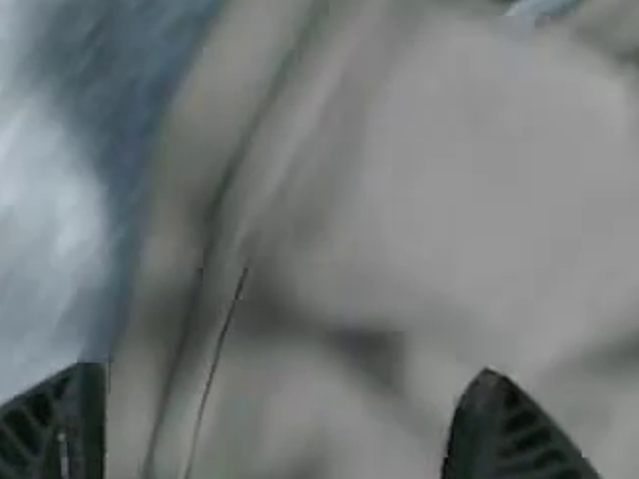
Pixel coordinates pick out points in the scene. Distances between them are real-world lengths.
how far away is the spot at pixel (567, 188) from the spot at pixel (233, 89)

5.5 cm.

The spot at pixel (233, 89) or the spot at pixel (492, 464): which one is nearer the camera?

The spot at pixel (492, 464).

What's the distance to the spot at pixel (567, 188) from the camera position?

14.8 cm.

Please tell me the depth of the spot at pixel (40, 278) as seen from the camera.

14.9 cm.

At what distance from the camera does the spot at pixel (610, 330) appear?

15.7 cm.

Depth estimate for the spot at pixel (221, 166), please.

13.8 cm.

